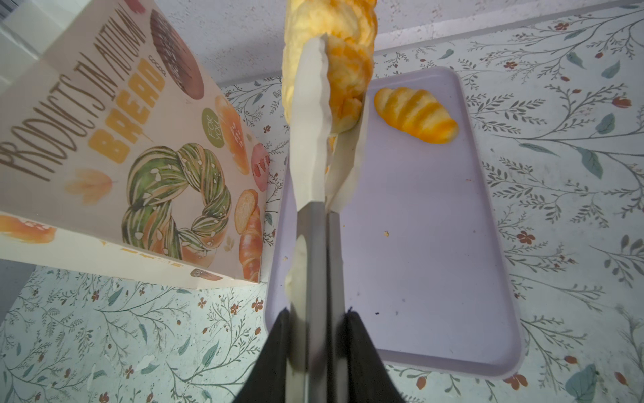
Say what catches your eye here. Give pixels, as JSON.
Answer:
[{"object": "held bread", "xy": [331, 52]}]

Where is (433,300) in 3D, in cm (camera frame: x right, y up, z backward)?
(12.3, -10.6, -24.4)

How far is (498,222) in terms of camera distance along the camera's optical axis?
25.8 centimetres

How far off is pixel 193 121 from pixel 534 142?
1.298 feet

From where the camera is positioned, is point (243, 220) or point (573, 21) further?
point (573, 21)

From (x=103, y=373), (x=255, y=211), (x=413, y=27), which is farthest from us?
(x=413, y=27)

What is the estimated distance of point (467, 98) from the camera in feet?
1.100

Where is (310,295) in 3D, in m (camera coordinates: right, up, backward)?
(-0.003, -0.031, -0.076)

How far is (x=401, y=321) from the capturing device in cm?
24.5

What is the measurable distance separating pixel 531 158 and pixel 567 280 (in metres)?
0.134

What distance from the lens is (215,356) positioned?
294mm

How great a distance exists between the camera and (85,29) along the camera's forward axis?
136mm

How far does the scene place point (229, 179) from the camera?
258 millimetres

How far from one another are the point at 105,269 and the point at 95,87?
6.90 inches

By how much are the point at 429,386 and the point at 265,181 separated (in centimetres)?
31.0

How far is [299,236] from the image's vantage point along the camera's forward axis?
8.7 cm

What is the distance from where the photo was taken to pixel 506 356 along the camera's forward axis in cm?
21.0

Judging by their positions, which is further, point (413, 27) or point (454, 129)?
point (413, 27)
